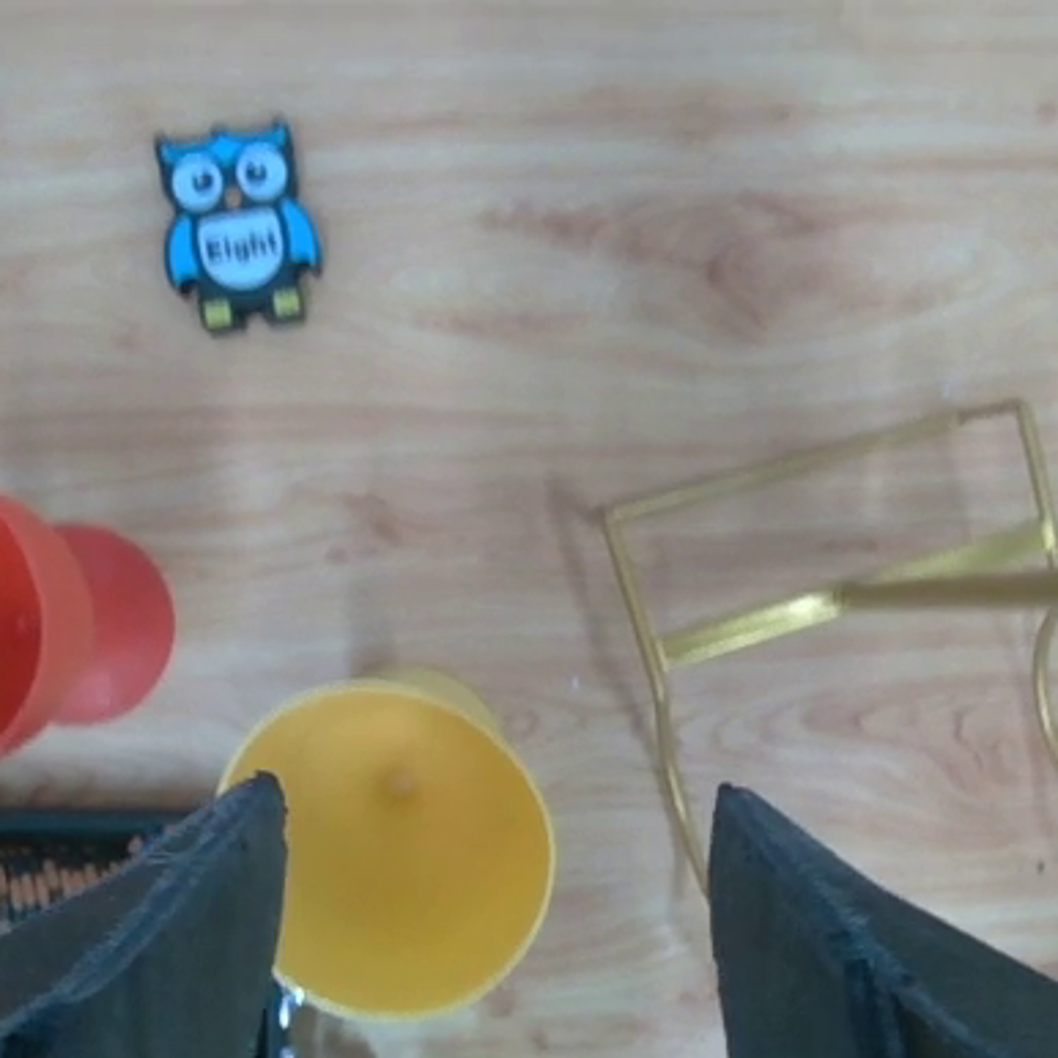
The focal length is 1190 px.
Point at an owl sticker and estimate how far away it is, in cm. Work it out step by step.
Position in the image: (245, 245)
Endpoints: (223, 126), (252, 313)
Apparent span = sqrt((252 - 223)^2 + (313 - 126)^2) = 189 px
Real span ≈ 6.7 cm
Distance from the camera = focal length * real span / apparent span = 1190 * 6.7 / 189 = 42.2 cm
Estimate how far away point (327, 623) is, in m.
0.449
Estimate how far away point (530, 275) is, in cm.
44.5
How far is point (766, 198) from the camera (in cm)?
44.8
